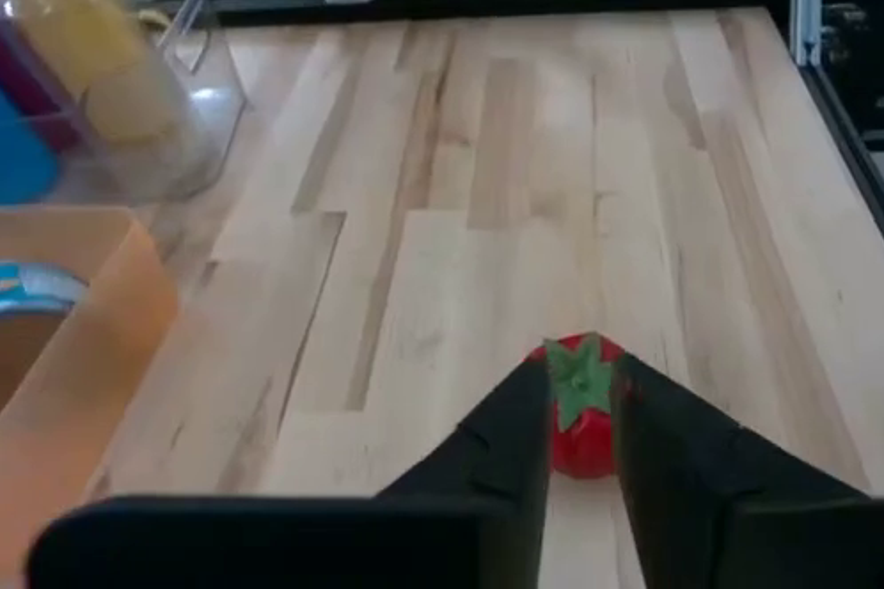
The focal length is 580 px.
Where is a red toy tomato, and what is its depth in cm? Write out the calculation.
Location: (579, 357)
Endpoints: (576, 336), (576, 478)
Apparent size = 478 - 336 = 142 px
Actual size ≈ 6.4 cm
Depth = focal length × actual size / apparent size = 580 × 6.4 / 142 = 26.1 cm
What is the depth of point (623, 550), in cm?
25.9
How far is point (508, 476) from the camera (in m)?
0.06
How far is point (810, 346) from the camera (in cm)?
32.2
